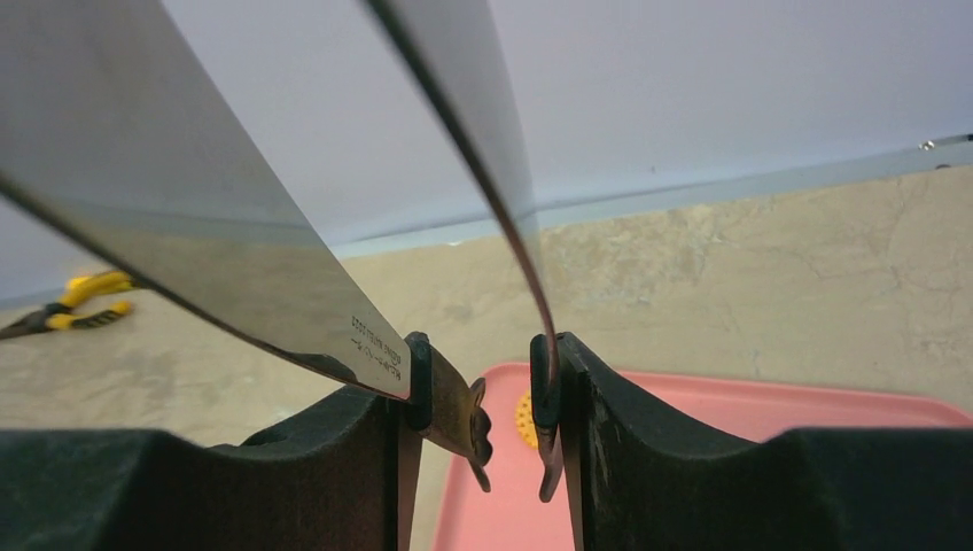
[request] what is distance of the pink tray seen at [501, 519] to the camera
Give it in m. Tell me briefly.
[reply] 0.309 metres.
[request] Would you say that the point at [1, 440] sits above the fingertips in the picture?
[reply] No.
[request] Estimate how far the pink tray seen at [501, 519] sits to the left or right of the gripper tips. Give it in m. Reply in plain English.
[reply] 0.005 metres to the right to line up with the pink tray seen at [501, 519].
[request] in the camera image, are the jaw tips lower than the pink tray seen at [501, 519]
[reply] No.
